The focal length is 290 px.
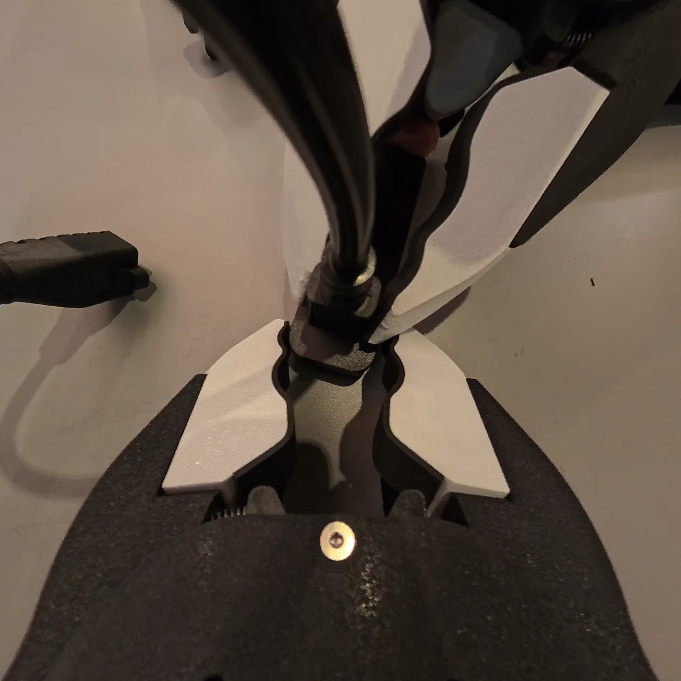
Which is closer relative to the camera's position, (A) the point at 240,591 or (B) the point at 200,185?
(A) the point at 240,591

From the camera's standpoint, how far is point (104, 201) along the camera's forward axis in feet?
0.531

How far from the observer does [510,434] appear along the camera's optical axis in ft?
0.242

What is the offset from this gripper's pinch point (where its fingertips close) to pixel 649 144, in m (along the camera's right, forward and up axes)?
(0.192, 0.032, 0.113)

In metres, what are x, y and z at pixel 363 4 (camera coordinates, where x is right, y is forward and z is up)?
(0.006, 0.070, 0.082)

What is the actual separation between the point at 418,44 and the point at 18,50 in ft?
0.919

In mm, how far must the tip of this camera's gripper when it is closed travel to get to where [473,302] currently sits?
73

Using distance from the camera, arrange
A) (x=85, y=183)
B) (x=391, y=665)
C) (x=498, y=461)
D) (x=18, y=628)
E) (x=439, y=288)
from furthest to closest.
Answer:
(x=85, y=183)
(x=18, y=628)
(x=439, y=288)
(x=498, y=461)
(x=391, y=665)

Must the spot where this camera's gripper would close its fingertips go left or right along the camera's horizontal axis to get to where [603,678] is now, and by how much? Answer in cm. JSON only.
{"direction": "right", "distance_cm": 3.5}

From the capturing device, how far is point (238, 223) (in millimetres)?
160

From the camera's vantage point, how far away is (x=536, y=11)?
0.235 feet

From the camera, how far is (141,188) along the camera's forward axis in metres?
0.164

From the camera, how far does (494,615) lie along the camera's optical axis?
42mm

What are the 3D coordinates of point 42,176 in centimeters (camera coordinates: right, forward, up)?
(-17.2, 16.5, 9.5)

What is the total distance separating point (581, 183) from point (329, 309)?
80mm

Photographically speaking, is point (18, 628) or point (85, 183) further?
point (85, 183)

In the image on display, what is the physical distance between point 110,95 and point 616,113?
0.846 feet

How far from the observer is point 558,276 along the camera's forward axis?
0.511 feet

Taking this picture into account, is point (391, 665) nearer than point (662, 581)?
Yes

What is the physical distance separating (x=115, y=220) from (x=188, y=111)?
83 millimetres

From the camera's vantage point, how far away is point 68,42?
0.188 metres

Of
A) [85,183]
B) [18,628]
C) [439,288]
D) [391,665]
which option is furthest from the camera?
[85,183]

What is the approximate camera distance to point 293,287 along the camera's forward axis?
0.105 meters

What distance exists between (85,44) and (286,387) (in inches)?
10.66

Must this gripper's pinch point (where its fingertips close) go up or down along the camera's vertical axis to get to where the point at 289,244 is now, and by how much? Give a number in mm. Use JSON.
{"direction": "up", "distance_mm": 24}

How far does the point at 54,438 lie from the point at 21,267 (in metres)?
0.079

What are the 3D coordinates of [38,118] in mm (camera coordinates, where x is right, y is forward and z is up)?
(-184, 174, 135)
